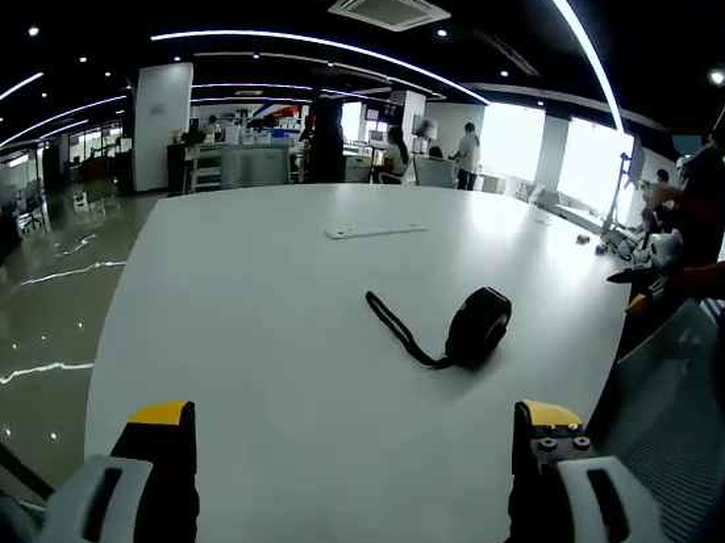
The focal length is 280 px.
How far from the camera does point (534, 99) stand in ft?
13.139

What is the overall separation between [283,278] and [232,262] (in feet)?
0.371

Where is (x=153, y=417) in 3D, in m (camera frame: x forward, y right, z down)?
(0.072, -0.080, 0.055)

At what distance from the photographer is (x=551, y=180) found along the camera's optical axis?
14.023 feet

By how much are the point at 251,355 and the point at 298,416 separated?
92 mm

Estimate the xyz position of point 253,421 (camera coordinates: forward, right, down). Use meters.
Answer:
(0.208, -0.098, 0.133)

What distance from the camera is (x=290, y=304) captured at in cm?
37.2

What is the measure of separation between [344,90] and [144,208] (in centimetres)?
545.6

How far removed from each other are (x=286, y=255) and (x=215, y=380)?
30.0 cm

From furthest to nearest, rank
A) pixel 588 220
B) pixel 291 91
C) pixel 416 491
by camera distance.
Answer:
pixel 291 91 → pixel 588 220 → pixel 416 491

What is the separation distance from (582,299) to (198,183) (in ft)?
10.600

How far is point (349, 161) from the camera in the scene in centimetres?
336.0

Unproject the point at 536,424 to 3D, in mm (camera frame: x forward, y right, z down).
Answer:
(77, 65, 56)

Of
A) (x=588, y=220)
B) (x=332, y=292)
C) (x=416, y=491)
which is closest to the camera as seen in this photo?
(x=416, y=491)

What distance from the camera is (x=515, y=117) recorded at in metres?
4.587

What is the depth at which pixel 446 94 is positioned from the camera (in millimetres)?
5581

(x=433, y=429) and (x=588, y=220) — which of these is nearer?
(x=433, y=429)

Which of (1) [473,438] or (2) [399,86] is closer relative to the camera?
(1) [473,438]

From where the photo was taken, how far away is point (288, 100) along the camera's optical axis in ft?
17.962

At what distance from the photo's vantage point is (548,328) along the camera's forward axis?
388 mm

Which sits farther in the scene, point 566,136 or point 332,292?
point 566,136

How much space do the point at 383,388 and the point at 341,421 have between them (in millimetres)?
60

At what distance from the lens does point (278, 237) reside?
1.904 ft
